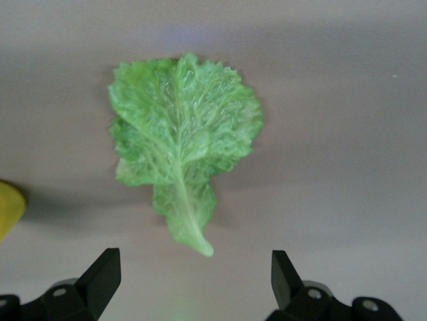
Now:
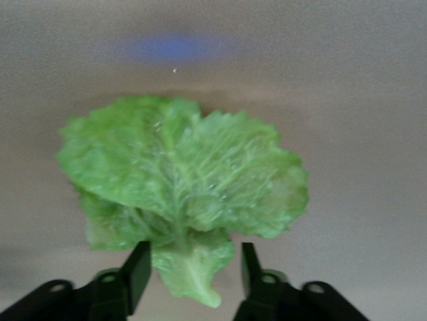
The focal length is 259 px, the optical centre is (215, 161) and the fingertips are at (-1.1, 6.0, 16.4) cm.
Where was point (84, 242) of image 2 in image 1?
[114, 177]
